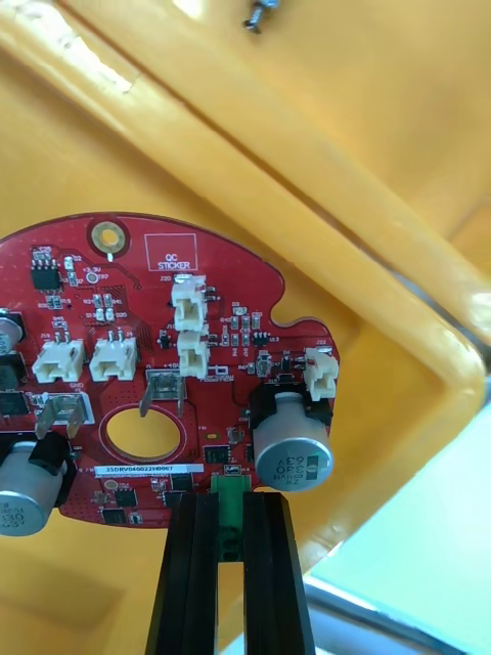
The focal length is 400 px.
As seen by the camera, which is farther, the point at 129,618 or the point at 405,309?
the point at 129,618

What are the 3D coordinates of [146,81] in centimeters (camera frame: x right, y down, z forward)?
(-2.2, -5.7, 9.6)

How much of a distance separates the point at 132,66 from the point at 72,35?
0.01m

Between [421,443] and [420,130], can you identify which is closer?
[421,443]

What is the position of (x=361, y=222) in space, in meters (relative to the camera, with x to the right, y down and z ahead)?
(0.035, -0.027, 0.112)

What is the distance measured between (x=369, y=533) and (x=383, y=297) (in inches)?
7.59

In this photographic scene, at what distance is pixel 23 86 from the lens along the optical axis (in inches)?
5.83

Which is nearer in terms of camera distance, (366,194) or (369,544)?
(366,194)

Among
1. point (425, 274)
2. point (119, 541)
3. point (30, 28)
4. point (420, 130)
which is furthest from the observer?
point (119, 541)

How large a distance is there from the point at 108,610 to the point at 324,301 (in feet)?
0.79

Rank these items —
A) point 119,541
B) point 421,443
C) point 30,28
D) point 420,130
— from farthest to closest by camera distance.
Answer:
1. point 119,541
2. point 420,130
3. point 421,443
4. point 30,28

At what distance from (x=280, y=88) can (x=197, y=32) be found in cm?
7.0

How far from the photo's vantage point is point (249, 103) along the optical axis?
0.10 meters

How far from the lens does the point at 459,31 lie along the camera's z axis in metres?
0.15

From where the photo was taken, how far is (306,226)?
0.367 ft

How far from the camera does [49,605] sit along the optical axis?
9.80 inches

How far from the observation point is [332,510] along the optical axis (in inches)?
5.92

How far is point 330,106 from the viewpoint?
0.16m

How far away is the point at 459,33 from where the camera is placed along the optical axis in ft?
0.50

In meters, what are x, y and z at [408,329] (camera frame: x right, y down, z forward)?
(0.054, 0.004, 0.125)

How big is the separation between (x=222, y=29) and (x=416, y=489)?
0.25m

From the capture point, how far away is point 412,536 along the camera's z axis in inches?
9.89

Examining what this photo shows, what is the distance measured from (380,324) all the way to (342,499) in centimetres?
7.0
